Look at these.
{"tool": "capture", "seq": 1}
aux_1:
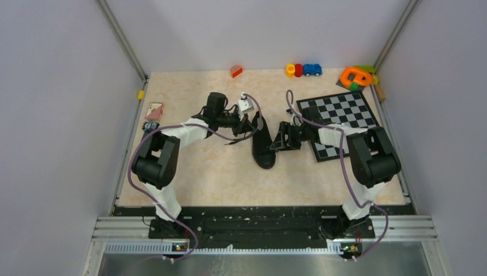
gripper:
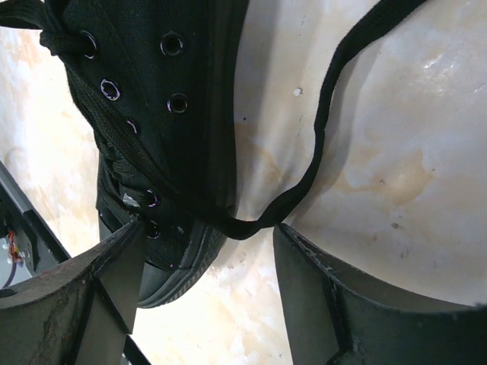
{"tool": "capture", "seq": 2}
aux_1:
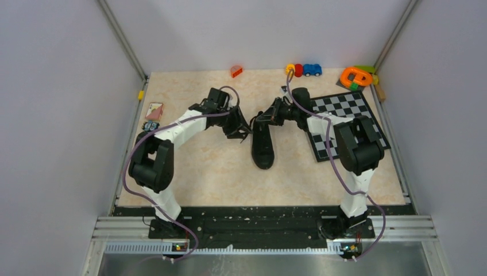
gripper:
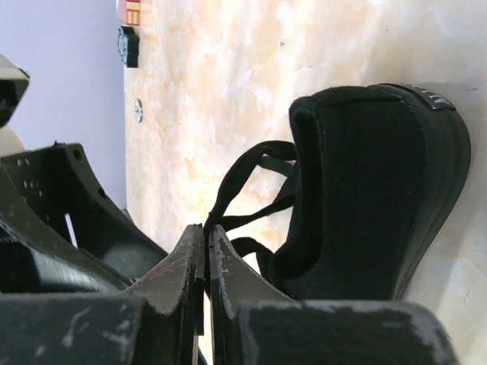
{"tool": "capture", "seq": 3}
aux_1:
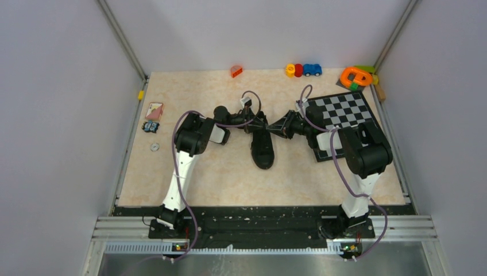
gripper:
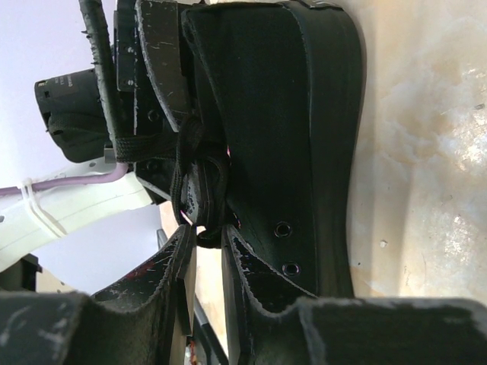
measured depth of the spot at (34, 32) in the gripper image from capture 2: 54.9 cm.
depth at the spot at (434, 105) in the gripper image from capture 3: 12.5 cm.
